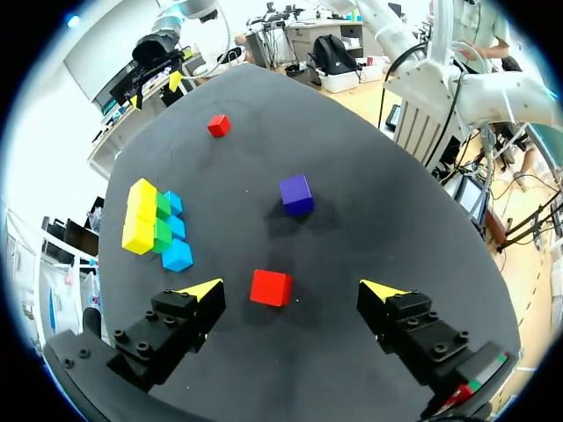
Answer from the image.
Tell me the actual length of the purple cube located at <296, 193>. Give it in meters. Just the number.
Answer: 0.042
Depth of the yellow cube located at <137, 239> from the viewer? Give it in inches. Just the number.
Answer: 5.8
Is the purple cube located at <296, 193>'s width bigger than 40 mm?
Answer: No.
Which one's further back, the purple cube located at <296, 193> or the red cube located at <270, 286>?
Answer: purple cube
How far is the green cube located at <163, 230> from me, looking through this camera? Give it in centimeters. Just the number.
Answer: 19.0
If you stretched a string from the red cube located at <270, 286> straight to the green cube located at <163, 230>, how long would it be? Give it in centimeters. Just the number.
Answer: 15.0
